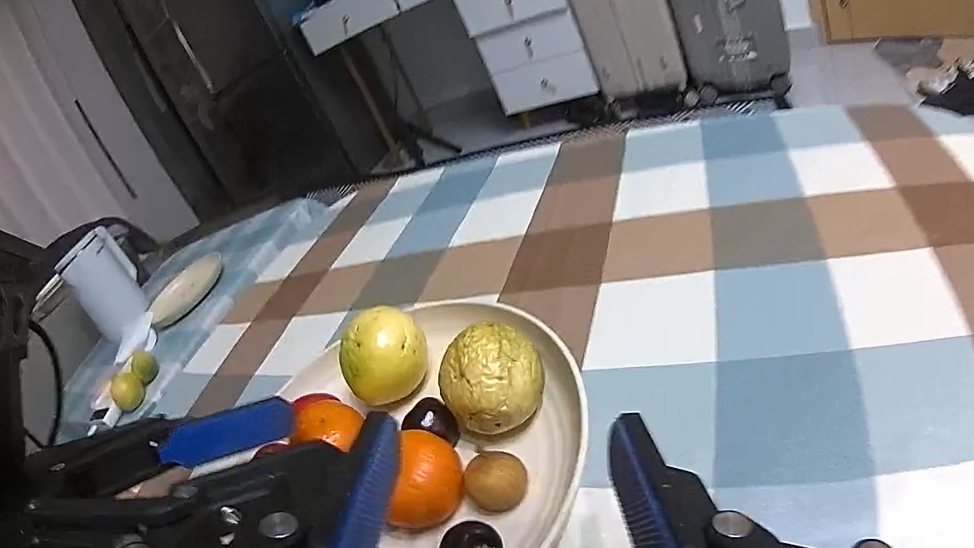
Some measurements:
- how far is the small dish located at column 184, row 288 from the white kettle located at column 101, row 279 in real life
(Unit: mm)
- 246 millimeters.
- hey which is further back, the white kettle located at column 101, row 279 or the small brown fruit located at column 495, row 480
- The white kettle.
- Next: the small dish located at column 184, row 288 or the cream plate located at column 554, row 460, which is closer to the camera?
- The cream plate.
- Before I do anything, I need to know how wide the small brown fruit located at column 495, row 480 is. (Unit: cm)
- 2.5 centimeters.
